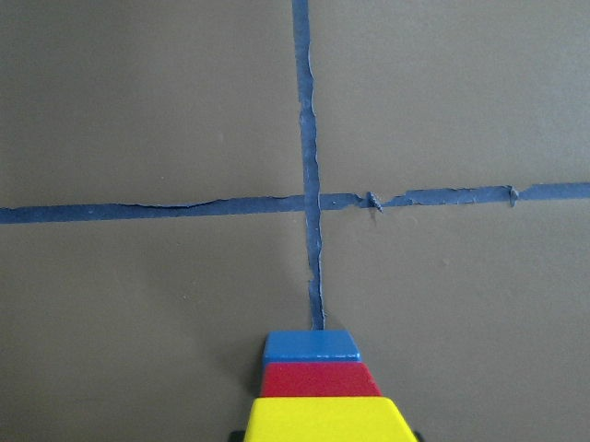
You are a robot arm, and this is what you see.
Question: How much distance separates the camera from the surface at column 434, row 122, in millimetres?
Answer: 267mm

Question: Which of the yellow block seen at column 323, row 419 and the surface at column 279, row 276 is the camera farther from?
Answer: the surface at column 279, row 276

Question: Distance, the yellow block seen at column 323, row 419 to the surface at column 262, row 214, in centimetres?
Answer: 14.5cm

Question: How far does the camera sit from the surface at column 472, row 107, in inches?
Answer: 10.6in

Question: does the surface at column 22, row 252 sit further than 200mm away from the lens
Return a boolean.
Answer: true

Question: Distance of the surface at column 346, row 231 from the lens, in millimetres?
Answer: 265mm

